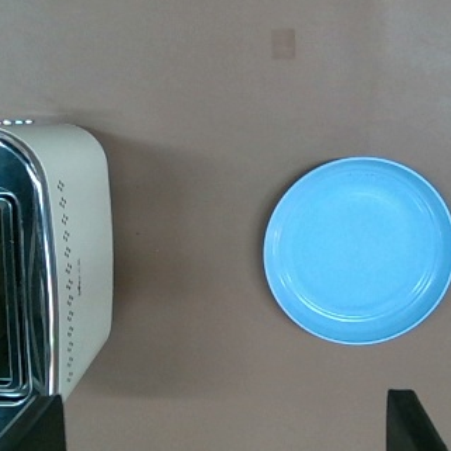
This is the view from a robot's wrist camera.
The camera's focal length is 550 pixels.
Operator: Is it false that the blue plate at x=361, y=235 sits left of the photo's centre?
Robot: yes
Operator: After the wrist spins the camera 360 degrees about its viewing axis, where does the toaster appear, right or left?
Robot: left
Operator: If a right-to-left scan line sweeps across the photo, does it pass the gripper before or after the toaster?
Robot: before
